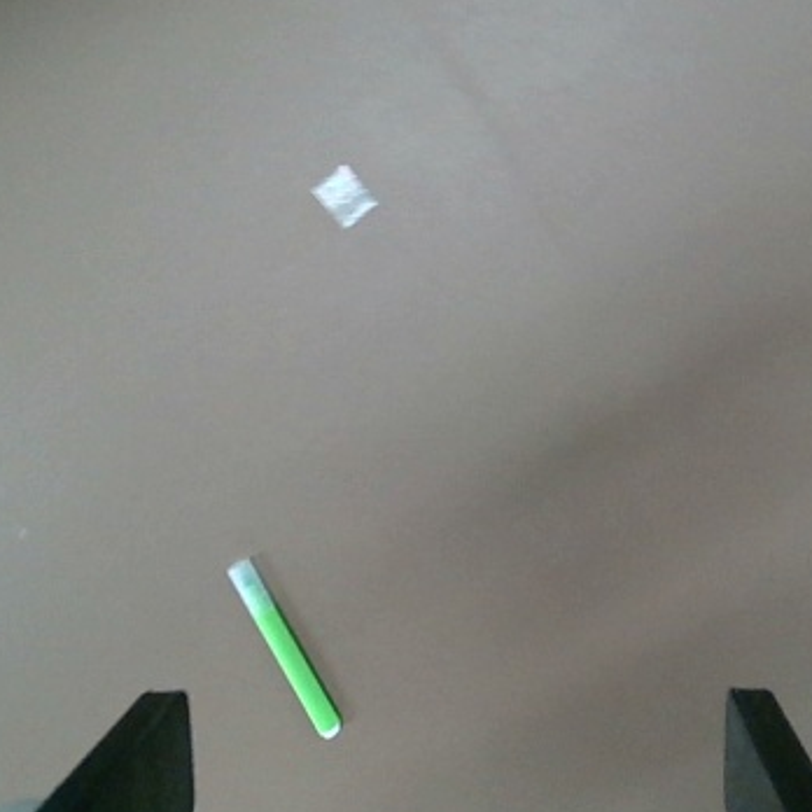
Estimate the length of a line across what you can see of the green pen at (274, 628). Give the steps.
Physical size ≈ 13.3 cm
Endpoints: (238, 564), (335, 736)
Size in the image = √((335 - 238)² + (736 - 564)²) = 197 px
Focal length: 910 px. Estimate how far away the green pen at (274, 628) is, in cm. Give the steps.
Depth = focal length · physical size / size in the image = 910 · 13.3 / 197 = 61.4 cm
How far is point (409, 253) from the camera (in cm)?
54.0
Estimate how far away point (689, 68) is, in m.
0.516
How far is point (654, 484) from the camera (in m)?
0.563
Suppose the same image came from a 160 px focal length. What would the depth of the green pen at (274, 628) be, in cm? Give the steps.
Depth = focal length · physical size / size in the image = 160 · 13.3 / 197 = 10.8 cm
